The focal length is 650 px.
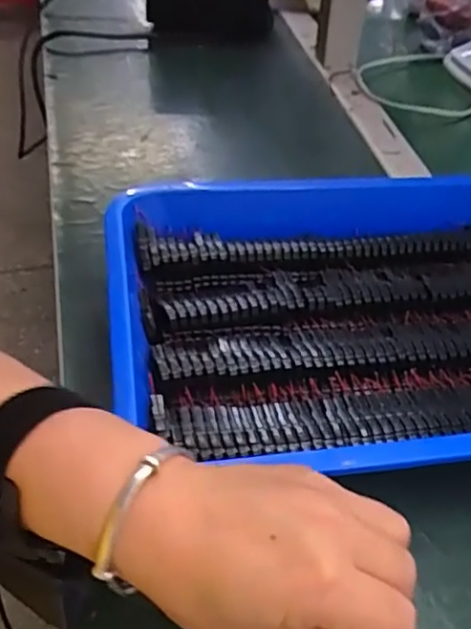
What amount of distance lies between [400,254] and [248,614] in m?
0.321

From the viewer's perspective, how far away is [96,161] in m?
0.589

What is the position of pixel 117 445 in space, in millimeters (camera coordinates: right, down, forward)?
(-46, 52, 252)

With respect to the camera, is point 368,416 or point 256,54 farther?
point 256,54

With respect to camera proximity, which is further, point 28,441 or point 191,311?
point 191,311

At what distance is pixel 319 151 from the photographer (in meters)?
0.669

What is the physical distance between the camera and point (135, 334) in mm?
391

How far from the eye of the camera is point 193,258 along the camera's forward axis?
457 mm

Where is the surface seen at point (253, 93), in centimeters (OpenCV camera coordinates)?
(2.3, -23.5, 75.8)

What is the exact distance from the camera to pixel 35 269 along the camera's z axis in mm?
1886

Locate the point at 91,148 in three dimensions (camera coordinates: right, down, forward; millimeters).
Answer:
(-123, -138, 606)

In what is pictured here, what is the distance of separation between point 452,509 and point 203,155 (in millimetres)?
425

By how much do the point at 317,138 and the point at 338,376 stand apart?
14.56 inches

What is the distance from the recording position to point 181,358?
0.378m

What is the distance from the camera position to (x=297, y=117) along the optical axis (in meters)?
0.707

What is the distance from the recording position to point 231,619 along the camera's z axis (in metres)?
0.216

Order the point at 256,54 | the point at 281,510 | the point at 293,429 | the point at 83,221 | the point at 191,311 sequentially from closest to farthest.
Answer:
the point at 281,510 → the point at 293,429 → the point at 191,311 → the point at 83,221 → the point at 256,54

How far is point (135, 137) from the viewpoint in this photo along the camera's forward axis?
2.086ft

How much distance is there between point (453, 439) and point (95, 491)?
0.601ft

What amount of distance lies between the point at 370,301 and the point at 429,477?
0.125m

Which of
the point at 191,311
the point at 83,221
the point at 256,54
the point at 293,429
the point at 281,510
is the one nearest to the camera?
the point at 281,510

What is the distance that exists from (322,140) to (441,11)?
31.3 centimetres

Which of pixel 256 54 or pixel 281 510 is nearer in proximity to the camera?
pixel 281 510
